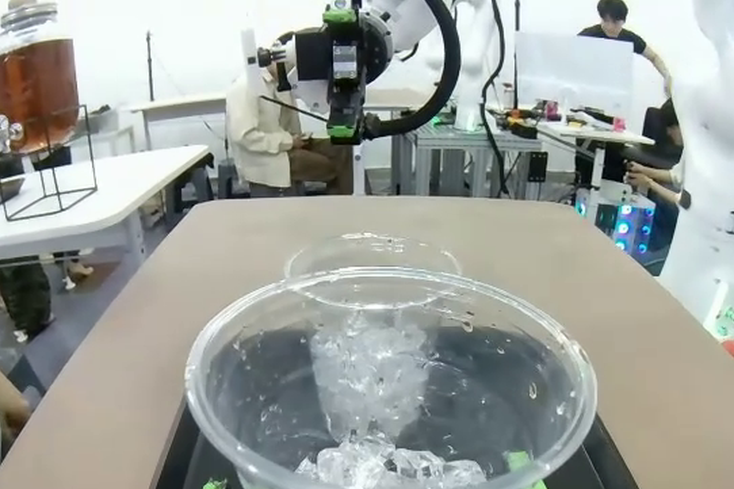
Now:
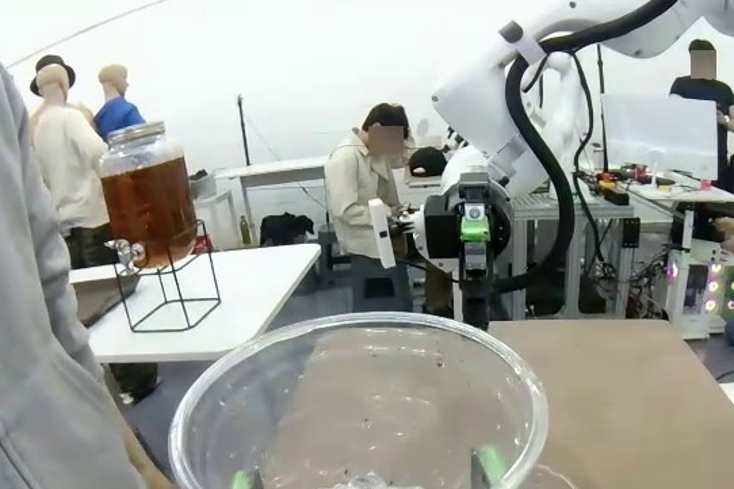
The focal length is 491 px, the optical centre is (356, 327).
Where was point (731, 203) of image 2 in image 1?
[645, 146]
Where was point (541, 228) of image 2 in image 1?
[446, 157]
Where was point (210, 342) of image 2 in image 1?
[80, 218]
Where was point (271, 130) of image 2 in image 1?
[177, 66]
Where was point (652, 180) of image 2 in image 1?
[562, 118]
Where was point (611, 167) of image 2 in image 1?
[521, 107]
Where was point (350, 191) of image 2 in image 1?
[249, 116]
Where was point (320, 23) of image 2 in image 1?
out of view
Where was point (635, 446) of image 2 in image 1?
[537, 290]
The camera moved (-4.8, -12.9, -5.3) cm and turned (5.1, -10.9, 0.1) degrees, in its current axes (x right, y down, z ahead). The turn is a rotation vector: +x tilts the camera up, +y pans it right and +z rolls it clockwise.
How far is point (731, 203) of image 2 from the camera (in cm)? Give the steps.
Same point in image 1: (645, 146)
Lens distortion: too large to triangulate
Depth ~ 189.9 cm
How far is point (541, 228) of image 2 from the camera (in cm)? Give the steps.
Same point in image 1: (446, 157)
Lens distortion: too large to triangulate
Depth ~ 249.5 cm
